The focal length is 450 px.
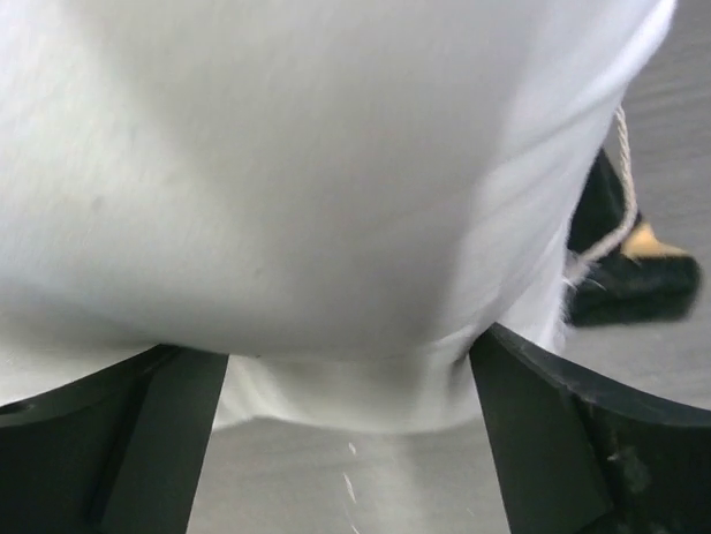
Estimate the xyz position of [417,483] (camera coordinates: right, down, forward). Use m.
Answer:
(0.039, 0.136, 0.281)

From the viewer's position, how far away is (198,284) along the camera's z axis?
0.313 ft

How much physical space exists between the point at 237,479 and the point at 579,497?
26.9 centimetres

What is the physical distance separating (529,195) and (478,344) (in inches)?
2.02

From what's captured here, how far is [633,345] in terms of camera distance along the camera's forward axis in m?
0.276

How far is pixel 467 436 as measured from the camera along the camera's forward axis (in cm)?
28.1

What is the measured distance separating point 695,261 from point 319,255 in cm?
26.7

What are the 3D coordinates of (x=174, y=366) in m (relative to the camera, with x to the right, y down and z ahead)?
(-0.043, 0.024, 0.107)

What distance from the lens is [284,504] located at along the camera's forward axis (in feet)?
0.955

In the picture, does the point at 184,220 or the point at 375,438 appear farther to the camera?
the point at 375,438

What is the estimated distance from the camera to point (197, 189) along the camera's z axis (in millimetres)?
88

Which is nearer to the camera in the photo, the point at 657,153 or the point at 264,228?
the point at 264,228

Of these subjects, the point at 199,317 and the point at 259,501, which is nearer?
the point at 199,317

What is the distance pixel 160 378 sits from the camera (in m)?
0.098

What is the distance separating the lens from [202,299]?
98 millimetres

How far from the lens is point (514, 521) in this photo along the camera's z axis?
0.110 meters

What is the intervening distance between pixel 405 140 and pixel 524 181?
0.035m

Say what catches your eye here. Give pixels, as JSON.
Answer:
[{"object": "pale string", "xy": [630, 202]}]
